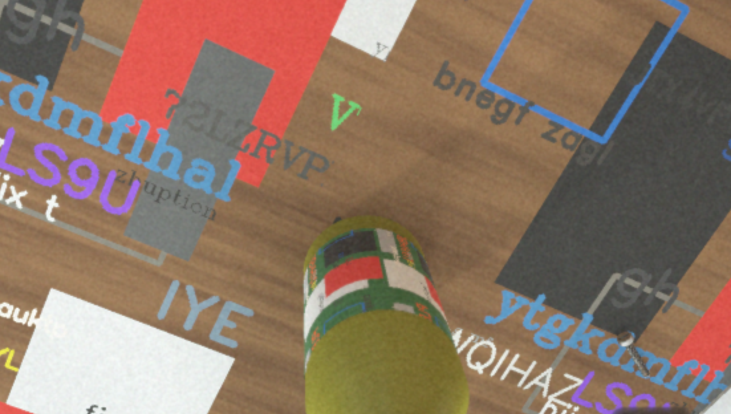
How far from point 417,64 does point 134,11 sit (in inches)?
4.70

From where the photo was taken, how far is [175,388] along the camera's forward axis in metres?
0.387

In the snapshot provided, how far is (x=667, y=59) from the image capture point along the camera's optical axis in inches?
13.56

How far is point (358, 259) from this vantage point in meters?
0.318

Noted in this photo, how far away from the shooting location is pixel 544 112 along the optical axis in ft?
1.144

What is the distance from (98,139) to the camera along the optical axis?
1.105 ft

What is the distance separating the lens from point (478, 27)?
33.2cm

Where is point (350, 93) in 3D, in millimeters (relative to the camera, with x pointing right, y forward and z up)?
(-6, 339, 49)

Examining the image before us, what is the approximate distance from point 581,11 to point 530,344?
16.1cm

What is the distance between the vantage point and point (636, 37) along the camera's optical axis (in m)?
0.340

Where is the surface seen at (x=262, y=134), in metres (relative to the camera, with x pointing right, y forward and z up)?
(-0.045, 0.342, 0.032)

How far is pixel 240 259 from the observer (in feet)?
1.192
